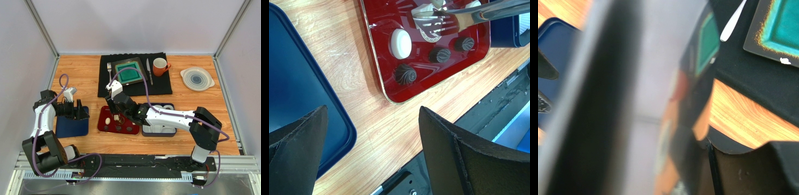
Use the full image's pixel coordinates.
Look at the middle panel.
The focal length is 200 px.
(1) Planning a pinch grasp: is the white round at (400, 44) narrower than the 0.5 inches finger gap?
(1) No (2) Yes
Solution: (1) No
